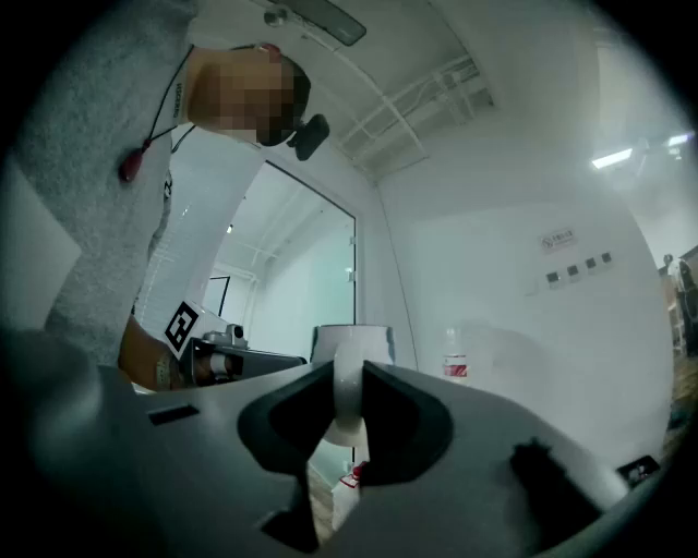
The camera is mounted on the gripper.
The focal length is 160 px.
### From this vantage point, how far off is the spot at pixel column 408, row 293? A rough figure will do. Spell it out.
One hundred twenty centimetres

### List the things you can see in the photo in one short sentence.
In view are a white mug, a black-tipped gripper, a person in a grey shirt, a plastic bottle, a black-and-white marker and a doorway.

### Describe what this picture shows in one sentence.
A gripper with black jaws holds a white mug by its handle in a white-walled room, while a person in a grey shirt stands at the left.

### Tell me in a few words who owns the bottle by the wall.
Can't tell from the photo.

